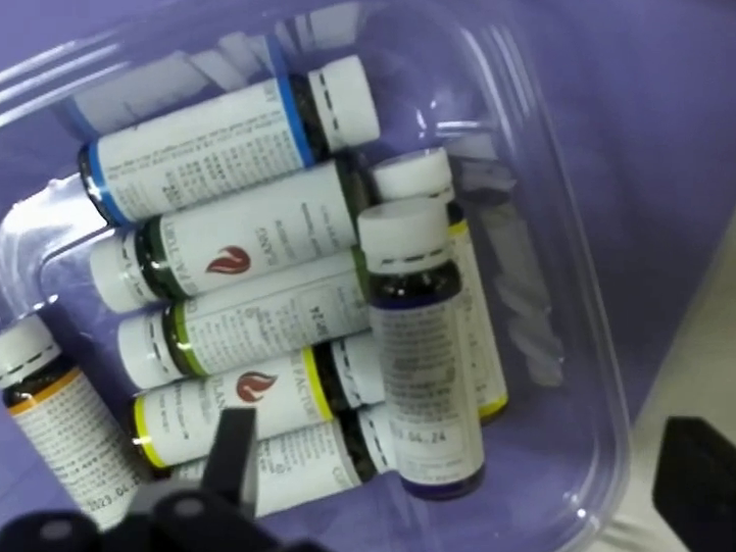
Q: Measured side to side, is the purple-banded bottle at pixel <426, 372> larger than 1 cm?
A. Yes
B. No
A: A
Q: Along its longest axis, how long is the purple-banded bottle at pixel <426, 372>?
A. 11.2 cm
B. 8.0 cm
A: B
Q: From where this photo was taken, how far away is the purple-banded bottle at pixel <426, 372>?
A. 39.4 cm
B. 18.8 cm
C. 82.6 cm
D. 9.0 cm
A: B
